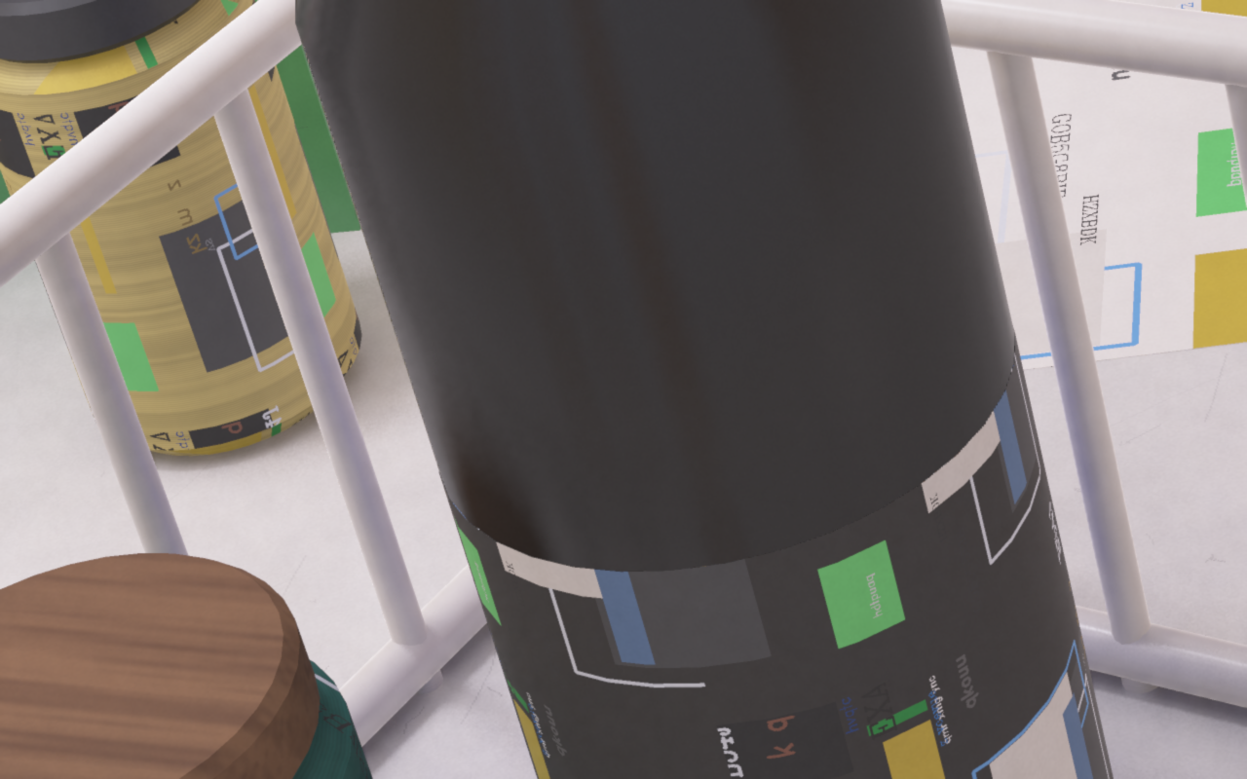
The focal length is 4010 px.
Point 661,740 sits 22.9 inches from the camera.
Of point 419,426 and point 730,726, the shallower in depth is point 730,726.
Point 135,585 appears at a camera distance of 24.6 inches.
From point 661,740 to point 730,726 it is 0.5 inches.
Looking through the camera, point 93,216 is about 34.4 inches away.
Relative to the camera, point 518,753 sits at a depth of 31.2 inches.
Point 44,590 has a depth from the camera of 24.8 inches.
